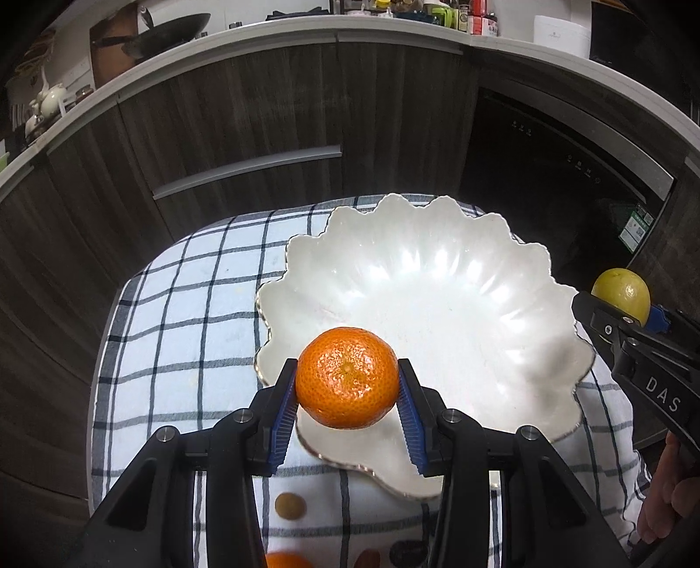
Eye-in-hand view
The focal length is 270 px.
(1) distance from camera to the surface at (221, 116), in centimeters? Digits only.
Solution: 52.1
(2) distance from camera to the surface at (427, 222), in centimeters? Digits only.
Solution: 28.3
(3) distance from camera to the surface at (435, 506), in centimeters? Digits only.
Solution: 15.3
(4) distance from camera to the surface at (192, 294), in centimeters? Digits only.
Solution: 28.6
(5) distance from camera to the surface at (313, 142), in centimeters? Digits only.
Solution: 65.4
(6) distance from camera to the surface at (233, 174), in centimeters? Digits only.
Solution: 66.0
